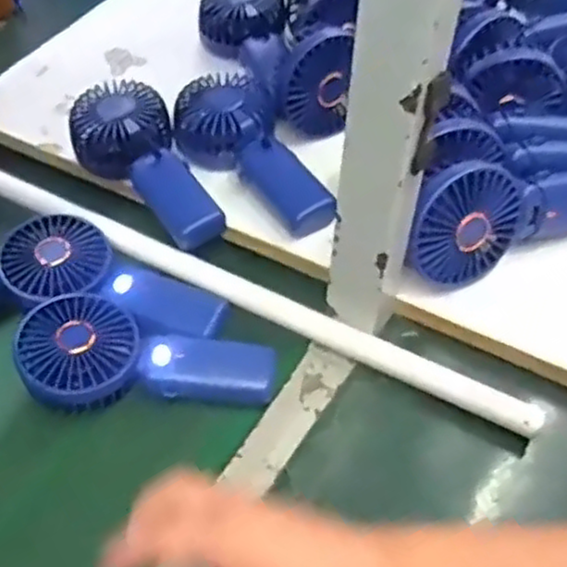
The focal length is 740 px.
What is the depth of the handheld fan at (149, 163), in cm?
61.3
